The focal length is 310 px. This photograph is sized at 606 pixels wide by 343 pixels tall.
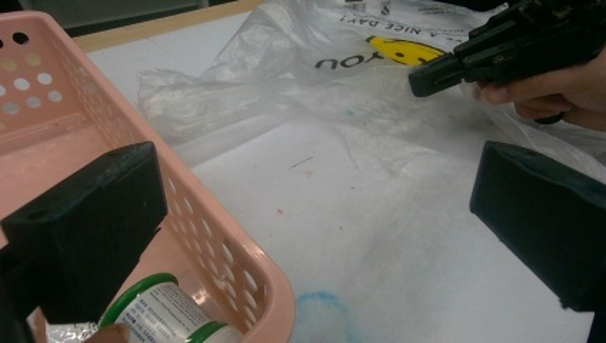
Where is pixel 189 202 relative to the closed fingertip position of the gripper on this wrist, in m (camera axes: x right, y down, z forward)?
(-0.053, 0.018, 0.024)

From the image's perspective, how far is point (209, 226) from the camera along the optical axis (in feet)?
0.409

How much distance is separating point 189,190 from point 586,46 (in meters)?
0.275

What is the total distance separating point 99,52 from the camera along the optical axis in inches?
14.20

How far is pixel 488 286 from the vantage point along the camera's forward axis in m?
0.192

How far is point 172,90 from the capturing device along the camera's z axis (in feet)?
1.032

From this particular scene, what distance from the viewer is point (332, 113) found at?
304 millimetres

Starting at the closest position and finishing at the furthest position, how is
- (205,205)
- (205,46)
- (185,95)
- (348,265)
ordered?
(205,205) < (348,265) < (185,95) < (205,46)

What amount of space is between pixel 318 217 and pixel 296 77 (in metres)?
0.181

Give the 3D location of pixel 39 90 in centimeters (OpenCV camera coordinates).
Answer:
(-21.0, -6.5, 24.5)

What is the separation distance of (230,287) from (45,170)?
18.9cm

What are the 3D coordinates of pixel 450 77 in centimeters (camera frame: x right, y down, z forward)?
(12.4, -7.9, 25.9)

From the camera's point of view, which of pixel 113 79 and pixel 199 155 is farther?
pixel 113 79

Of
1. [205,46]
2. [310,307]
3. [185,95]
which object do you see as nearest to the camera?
[310,307]

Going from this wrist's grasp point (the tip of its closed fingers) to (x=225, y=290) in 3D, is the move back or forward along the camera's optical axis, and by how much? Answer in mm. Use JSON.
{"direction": "forward", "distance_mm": 45}

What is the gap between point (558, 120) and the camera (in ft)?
0.936

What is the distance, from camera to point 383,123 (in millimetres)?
299

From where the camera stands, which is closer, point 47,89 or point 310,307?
point 310,307

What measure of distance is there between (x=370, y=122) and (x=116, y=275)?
26.6 cm

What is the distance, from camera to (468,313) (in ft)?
0.590

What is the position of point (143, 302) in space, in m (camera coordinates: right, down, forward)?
(-0.069, 0.057, 0.134)

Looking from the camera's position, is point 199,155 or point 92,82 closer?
point 92,82

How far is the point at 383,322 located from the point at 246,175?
0.140 m

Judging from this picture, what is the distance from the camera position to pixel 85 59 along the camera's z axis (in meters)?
0.186

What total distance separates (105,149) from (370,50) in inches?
12.73

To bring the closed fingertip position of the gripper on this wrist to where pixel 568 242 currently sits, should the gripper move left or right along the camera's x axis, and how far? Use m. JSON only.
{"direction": "right", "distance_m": 0.047}

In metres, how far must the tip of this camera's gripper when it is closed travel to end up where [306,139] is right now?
0.170
